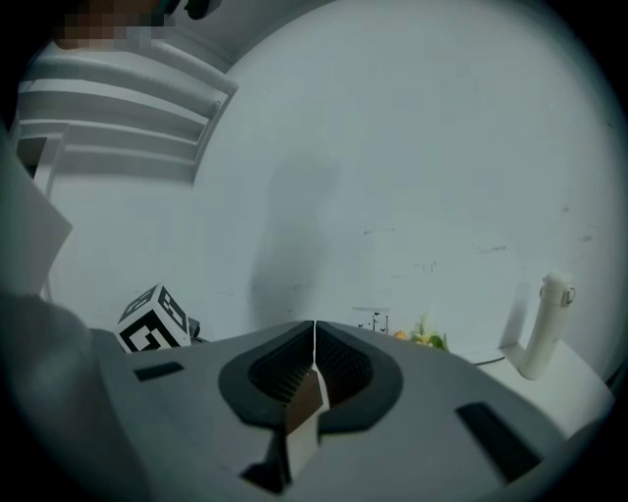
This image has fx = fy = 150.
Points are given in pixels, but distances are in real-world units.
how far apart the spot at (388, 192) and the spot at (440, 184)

In the real scene, the spot at (388, 192) and the spot at (440, 184) are separated by 0.111 meters, point to point.

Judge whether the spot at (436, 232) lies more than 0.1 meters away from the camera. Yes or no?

Yes.

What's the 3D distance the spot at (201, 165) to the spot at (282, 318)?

The Euclidean distance from the spot at (201, 165) to the spot at (282, 318) measures 0.973 meters.

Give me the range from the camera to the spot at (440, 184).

The camera's distance to the spot at (440, 184) comes out to 0.233 meters.

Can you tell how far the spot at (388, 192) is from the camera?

Relative to the camera, the spot at (388, 192) sits at a depth of 0.287 meters.

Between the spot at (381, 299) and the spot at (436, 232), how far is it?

As the crow flies, the spot at (436, 232) to the spot at (381, 299) is 0.182 meters.

